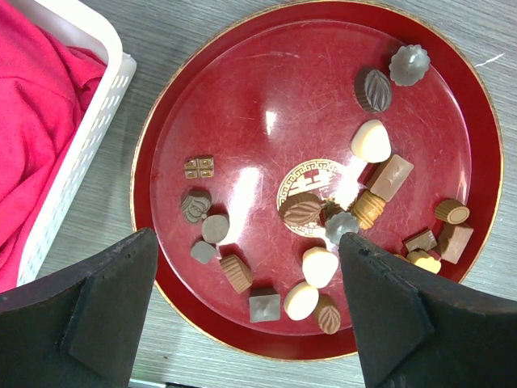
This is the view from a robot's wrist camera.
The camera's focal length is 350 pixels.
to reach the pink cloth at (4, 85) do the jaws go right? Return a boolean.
False
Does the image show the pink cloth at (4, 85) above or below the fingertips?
Above
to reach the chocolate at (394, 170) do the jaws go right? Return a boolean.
True
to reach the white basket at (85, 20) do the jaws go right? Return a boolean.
False
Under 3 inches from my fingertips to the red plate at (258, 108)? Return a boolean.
False
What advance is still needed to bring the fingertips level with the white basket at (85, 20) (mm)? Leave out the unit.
98
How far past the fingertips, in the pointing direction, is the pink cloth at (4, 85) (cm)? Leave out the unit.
9
